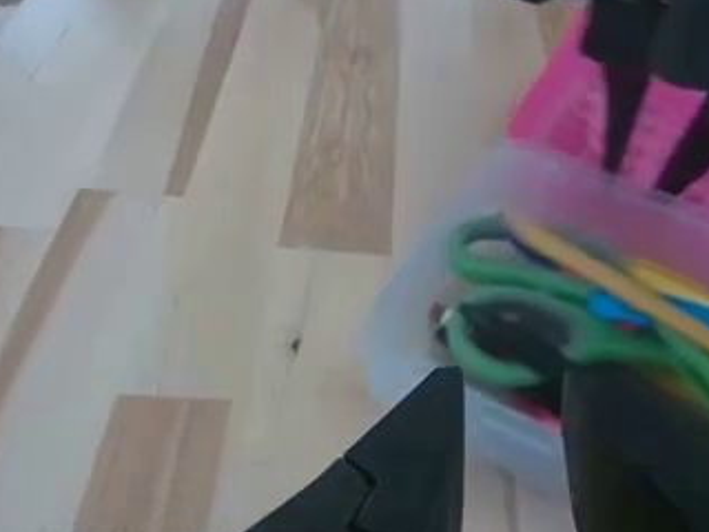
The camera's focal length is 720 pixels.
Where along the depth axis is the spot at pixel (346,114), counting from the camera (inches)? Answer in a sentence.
In camera coordinates, the spot at pixel (346,114) has a depth of 14.6 inches.
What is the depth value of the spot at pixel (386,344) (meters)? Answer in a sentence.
Seen from the camera, the spot at pixel (386,344) lies at a depth of 0.268 meters.
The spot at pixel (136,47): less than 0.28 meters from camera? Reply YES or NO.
NO
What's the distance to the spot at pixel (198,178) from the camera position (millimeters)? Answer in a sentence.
Seen from the camera, the spot at pixel (198,178) lies at a depth of 332 millimeters.
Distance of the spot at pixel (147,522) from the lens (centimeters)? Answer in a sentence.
In this image, the depth of the spot at pixel (147,522) is roughly 22.4 centimeters.
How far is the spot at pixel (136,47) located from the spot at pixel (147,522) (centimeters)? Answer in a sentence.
The straight-line distance between the spot at pixel (136,47) and the spot at pixel (147,522) is 26.9 centimeters.
